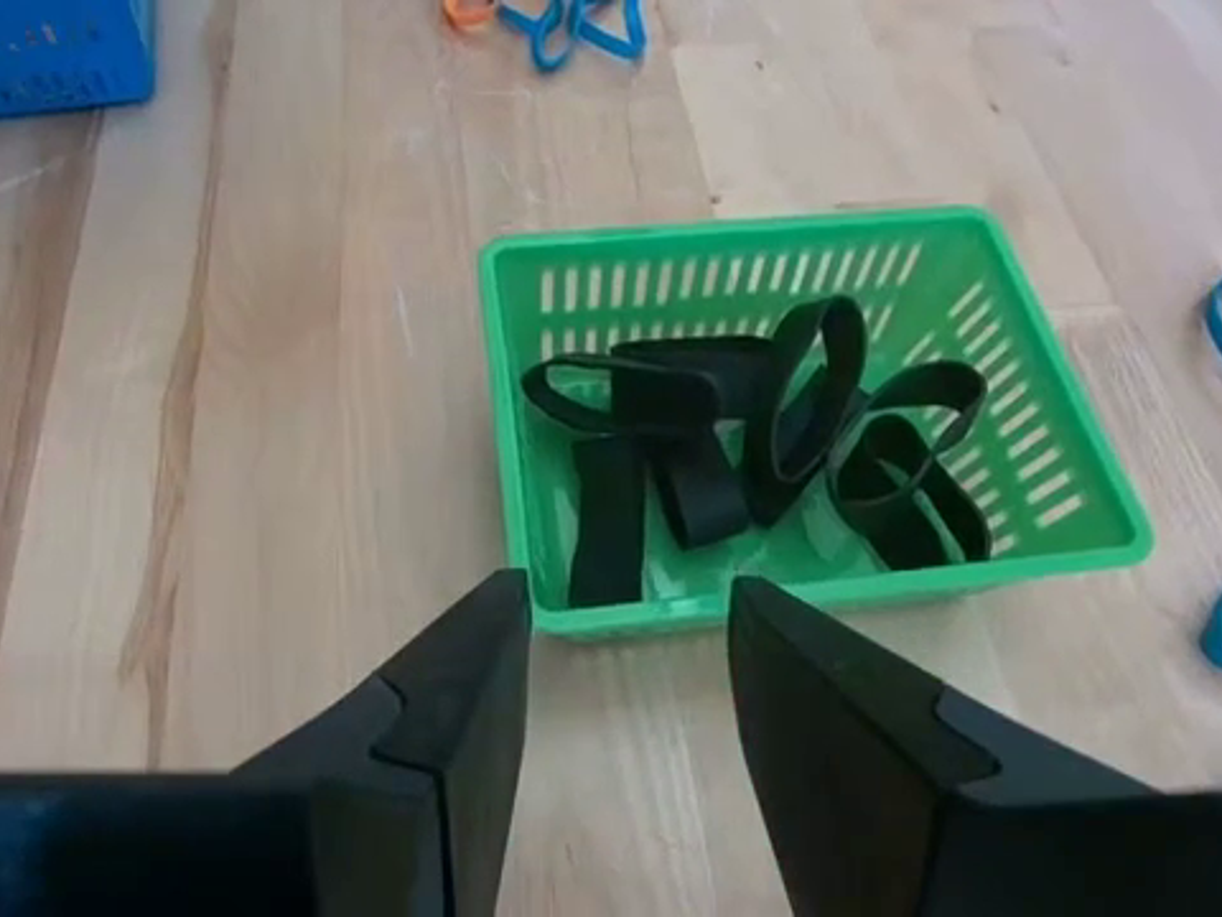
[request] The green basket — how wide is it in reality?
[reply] 150mm.
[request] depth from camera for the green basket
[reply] 243mm.
